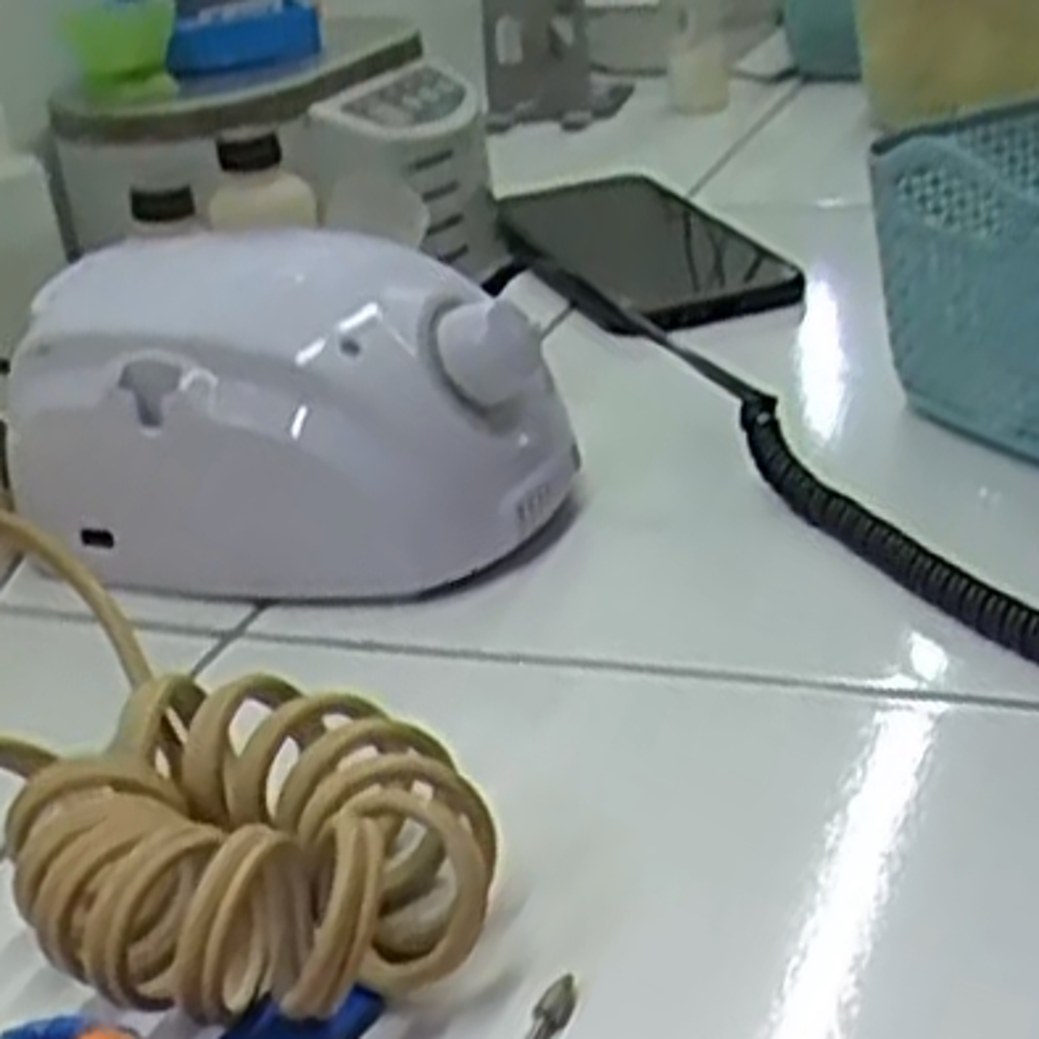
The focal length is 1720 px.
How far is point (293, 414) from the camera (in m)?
0.44
